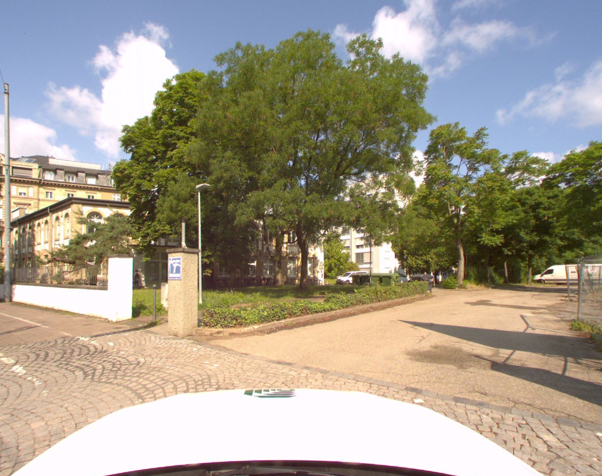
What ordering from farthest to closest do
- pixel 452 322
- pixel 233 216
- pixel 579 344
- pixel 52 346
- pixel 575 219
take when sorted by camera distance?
1. pixel 575 219
2. pixel 233 216
3. pixel 452 322
4. pixel 579 344
5. pixel 52 346

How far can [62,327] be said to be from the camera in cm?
699

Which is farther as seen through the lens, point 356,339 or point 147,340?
point 356,339

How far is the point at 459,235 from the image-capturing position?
28958 mm

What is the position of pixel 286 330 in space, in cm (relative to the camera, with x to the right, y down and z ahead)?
(-39, 223, 746)

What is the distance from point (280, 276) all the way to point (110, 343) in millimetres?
22362

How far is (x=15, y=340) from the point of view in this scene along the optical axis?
18.9 ft

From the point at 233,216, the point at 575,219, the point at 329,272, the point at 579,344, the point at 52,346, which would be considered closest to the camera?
the point at 52,346

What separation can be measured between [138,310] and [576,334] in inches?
450

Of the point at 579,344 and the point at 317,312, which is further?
the point at 317,312

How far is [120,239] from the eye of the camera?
20.3 m

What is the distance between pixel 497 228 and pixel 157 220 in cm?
2686

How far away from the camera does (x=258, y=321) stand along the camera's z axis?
770 centimetres

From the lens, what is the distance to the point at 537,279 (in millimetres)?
45738

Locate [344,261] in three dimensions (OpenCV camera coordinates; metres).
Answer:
(6.92, 4.04, 52.82)

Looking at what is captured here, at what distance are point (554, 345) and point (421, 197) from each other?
22395 mm

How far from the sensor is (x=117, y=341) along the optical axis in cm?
575

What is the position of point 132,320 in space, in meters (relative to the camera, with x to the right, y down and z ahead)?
(-4.83, 2.30, 8.19)

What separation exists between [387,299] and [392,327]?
7419 mm

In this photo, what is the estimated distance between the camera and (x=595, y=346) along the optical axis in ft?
20.9

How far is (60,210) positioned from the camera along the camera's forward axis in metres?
27.6

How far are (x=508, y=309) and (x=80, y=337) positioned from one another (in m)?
16.3

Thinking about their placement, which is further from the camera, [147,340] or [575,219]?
[575,219]
